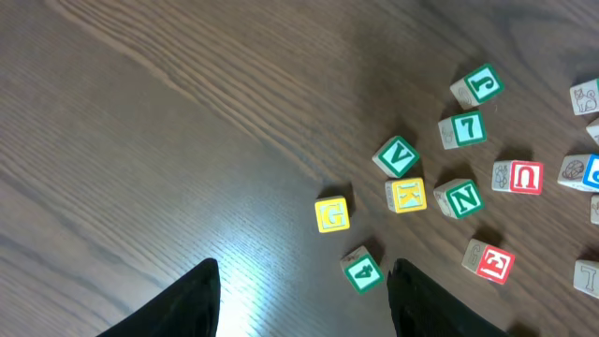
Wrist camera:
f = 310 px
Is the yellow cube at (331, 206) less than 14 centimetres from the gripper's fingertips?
No.
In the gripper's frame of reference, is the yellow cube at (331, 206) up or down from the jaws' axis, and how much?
Down: 8.9 centimetres.
